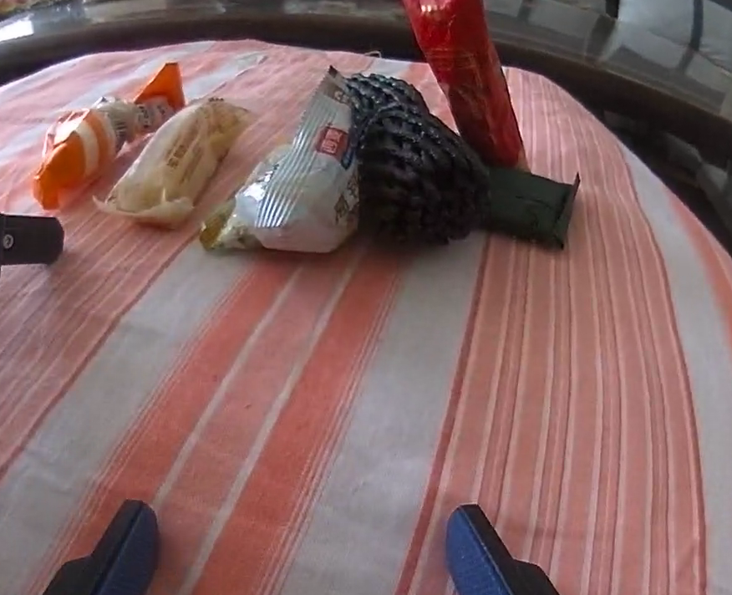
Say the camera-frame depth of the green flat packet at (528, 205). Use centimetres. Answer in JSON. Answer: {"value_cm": 20.9}
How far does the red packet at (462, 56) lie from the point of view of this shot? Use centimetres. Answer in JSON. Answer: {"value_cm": 19.3}
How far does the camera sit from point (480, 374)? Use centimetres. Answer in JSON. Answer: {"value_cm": 15.4}
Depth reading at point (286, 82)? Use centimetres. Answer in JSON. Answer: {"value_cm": 33.6}
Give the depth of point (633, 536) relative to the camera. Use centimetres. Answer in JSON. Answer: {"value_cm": 11.3}
